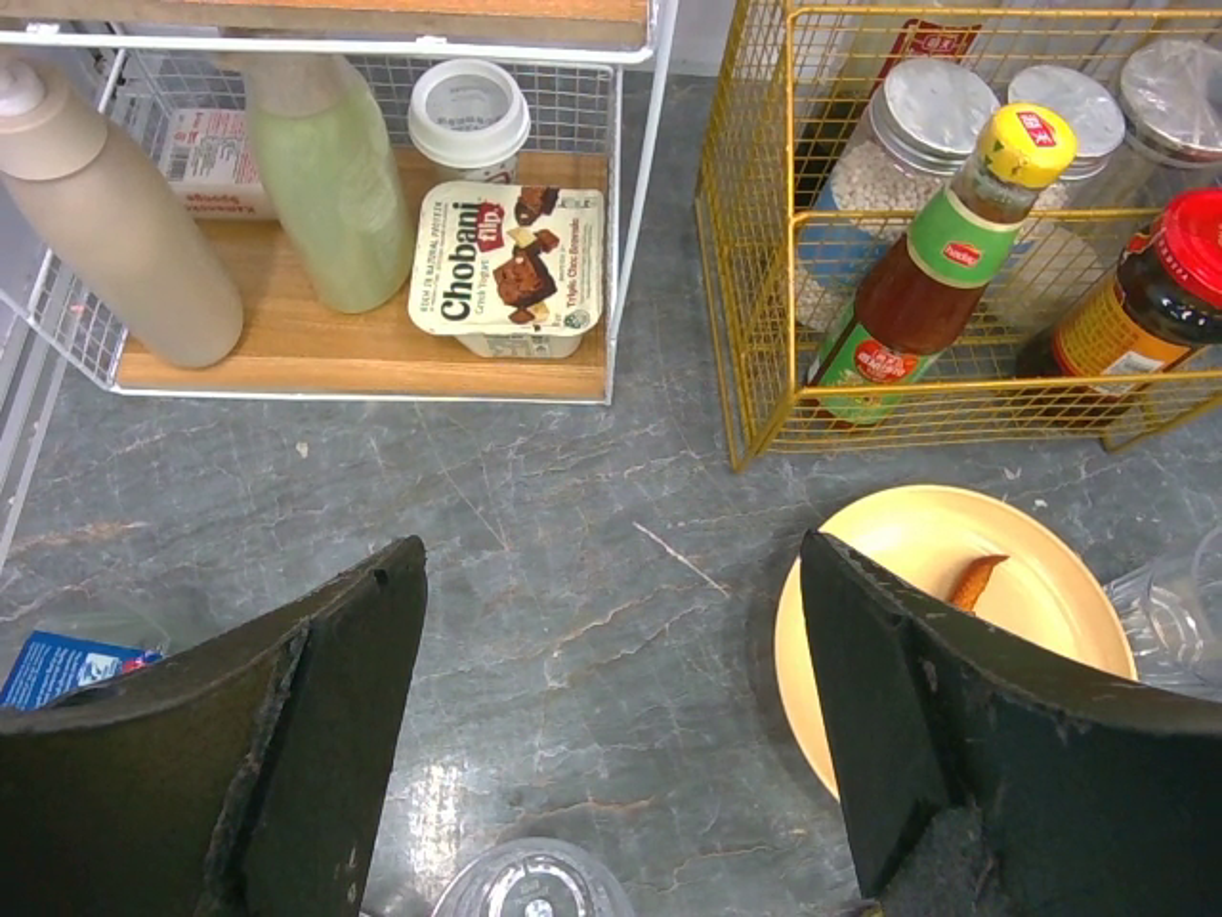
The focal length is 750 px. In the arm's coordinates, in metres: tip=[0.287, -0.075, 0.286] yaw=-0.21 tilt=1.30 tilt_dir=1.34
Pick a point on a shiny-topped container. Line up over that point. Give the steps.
Shiny-topped container: pixel (531, 877)
Where the gripper would land: (577, 711)
Error right in the picture ≈ -0.021 m
Error up in the picture ≈ -0.078 m
Picture right, in the arm's axes = (cos(yaw), sin(yaw)) = (cos(-0.21), sin(-0.21)) = (0.978, -0.208)
Picture up, in the arm's axes = (-sin(yaw), cos(yaw)) = (0.208, 0.978)
Move = error right × picture right + error up × picture up = -0.021 × (0.978, -0.208) + (-0.078) × (0.208, 0.978) = (-0.037, -0.072) m
Goal = tip + move = (0.287, -0.075) + (-0.037, -0.072) = (0.250, -0.147) m
Distance to move = √((-0.037)² + (-0.072)²) = 0.081 m
Already lined up (within 0.02 m)? 0.081 ≥ 0.02, so no
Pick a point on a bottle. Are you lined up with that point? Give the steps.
Bottle: pixel (79, 176)
Where the gripper would land: (577, 711)
Error right in the picture ≈ -0.225 m
Error up in the picture ≈ 0.205 m
Picture right, in the arm's axes = (cos(yaw), sin(yaw)) = (cos(-0.21), sin(-0.21)) = (0.978, -0.208)
Picture up, in the arm's axes = (-sin(yaw), cos(yaw)) = (0.208, 0.978)
Move = error right × picture right + error up × picture up = -0.225 × (0.978, -0.208) + 0.205 × (0.208, 0.978) = (-0.177, 0.247) m
Goal = tip + move = (0.287, -0.075) + (-0.177, 0.247) = (0.110, 0.172) m
Distance to move = √((-0.177)² + 0.247²) = 0.304 m
Lined up (within 0.02 m)? 0.304 ≥ 0.02, so no
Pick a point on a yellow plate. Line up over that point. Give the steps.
Yellow plate: pixel (923, 530)
Where the gripper would land: (577, 711)
Error right in the picture ≈ 0.202 m
Error up in the picture ≈ 0.100 m
Picture right, in the arm's axes = (cos(yaw), sin(yaw)) = (cos(-0.21), sin(-0.21)) = (0.978, -0.208)
Picture up, in the arm's axes = (-sin(yaw), cos(yaw)) = (0.208, 0.978)
Move = error right × picture right + error up × picture up = 0.202 × (0.978, -0.208) + 0.100 × (0.208, 0.978) = (0.218, 0.056) m
Goal = tip + move = (0.287, -0.075) + (0.218, 0.056) = (0.505, -0.019) m
Distance to move = √(0.218² + 0.056²) = 0.225 m
Already lined up (within 0.02 m)? 0.225 ≥ 0.02, so no
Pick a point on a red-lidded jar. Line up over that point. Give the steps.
Red-lidded jar: pixel (1152, 314)
Where the gripper would land: (577, 711)
Error right in the picture ≈ 0.261 m
Error up in the picture ≈ 0.159 m
Picture right, in the arm's axes = (cos(yaw), sin(yaw)) = (cos(-0.21), sin(-0.21)) = (0.978, -0.208)
Picture up, in the arm's axes = (-sin(yaw), cos(yaw)) = (0.208, 0.978)
Move = error right × picture right + error up × picture up = 0.261 × (0.978, -0.208) + 0.159 × (0.208, 0.978) = (0.288, 0.101) m
Goal = tip + move = (0.287, -0.075) + (0.288, 0.101) = (0.575, 0.026) m
Distance to move = √(0.288² + 0.101²) = 0.305 m
Already lined up (within 0.02 m)? 0.305 ≥ 0.02, so no
